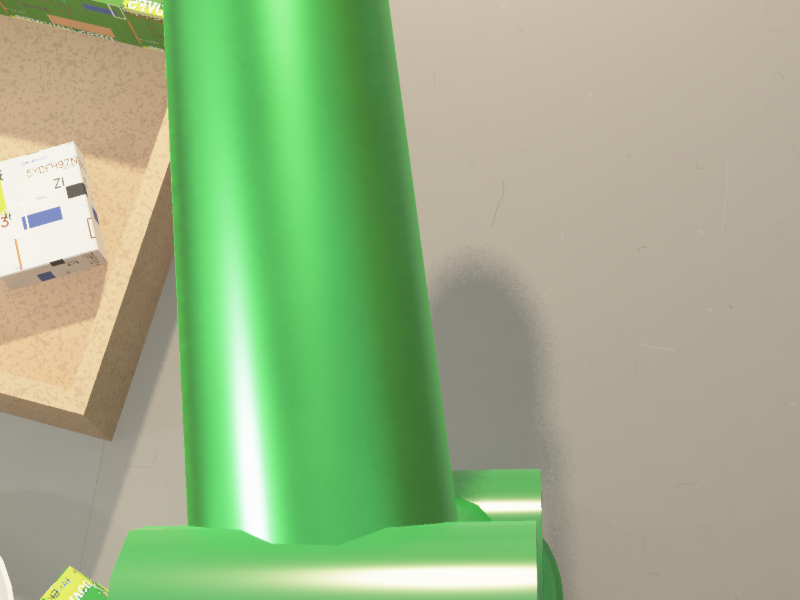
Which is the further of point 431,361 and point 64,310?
point 64,310

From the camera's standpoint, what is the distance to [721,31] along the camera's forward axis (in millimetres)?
1250

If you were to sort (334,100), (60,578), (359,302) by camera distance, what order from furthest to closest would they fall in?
(60,578)
(334,100)
(359,302)

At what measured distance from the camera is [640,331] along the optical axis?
1192 mm

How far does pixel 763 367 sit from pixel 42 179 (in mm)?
494

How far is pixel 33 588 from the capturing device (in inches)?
46.20

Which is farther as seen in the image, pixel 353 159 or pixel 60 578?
pixel 60 578

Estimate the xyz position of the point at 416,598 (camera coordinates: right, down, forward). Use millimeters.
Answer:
(4, 74, 453)

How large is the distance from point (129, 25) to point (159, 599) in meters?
0.83

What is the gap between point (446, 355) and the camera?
1198 millimetres

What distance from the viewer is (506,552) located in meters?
0.47

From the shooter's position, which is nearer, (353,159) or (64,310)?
(353,159)

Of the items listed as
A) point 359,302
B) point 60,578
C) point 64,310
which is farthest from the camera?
point 64,310

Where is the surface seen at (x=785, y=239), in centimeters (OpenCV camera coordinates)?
(25.5, -4.0, 120.2)

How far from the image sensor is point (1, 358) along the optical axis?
1219mm

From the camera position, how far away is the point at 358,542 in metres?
0.47

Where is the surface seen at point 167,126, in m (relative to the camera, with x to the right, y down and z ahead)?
(-0.151, -0.112, 1.181)

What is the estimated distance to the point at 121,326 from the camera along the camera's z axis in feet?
3.80

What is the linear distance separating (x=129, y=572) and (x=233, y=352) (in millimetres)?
75

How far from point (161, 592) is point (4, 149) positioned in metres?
0.85

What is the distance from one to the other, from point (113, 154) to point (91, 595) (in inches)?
14.60

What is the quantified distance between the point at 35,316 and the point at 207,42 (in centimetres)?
68.6

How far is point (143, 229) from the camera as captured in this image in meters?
1.16
